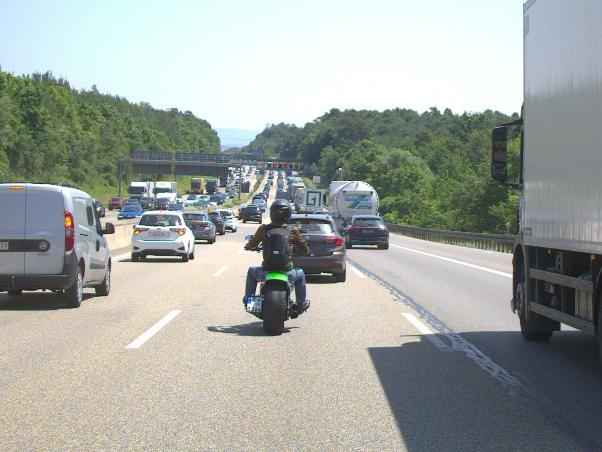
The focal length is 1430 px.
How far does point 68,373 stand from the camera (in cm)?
1325

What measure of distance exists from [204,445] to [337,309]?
43.3 ft

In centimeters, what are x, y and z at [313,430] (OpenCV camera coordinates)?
(9, 144, 1012)

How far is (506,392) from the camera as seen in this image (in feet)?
40.4

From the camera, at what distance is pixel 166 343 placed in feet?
53.9

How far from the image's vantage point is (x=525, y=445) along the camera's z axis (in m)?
9.58

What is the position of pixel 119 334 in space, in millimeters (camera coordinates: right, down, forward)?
(-2230, 1319, 17560)

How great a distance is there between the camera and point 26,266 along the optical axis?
20795 mm

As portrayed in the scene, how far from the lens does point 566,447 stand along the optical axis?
9.37 meters

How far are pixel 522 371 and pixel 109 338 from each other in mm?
5352

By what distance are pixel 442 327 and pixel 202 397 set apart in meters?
8.27

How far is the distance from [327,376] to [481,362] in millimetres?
2086

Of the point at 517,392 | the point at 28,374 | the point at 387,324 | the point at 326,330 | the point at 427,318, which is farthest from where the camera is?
the point at 427,318

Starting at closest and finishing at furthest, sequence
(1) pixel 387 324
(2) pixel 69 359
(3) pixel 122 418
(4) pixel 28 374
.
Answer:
(3) pixel 122 418 → (4) pixel 28 374 → (2) pixel 69 359 → (1) pixel 387 324

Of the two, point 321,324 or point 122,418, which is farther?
point 321,324

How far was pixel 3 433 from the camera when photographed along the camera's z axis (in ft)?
31.9

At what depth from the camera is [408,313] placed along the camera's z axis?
22.0m

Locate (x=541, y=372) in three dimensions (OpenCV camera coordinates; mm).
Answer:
(2358, 1420, 13950)

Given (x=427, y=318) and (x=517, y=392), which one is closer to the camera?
(x=517, y=392)

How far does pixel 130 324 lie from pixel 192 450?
993 centimetres

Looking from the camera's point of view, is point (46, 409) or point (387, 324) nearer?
point (46, 409)

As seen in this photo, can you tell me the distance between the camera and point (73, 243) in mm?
20949

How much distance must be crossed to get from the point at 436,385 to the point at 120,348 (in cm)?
432
